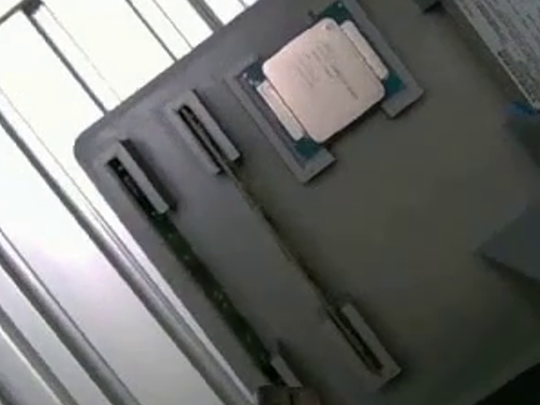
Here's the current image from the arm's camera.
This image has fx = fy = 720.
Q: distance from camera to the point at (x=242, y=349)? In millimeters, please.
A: That's 293 millimeters.
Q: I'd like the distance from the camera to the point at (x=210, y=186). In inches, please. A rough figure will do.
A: It's about 12 inches away.
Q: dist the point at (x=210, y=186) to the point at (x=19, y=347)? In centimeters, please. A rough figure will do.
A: roughly 11 centimeters
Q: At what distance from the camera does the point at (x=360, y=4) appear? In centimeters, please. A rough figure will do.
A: It's 31 centimeters away.
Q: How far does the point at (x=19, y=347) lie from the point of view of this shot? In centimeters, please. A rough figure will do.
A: 32 centimeters from the camera.
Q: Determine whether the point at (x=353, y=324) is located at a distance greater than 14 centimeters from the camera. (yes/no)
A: Yes.
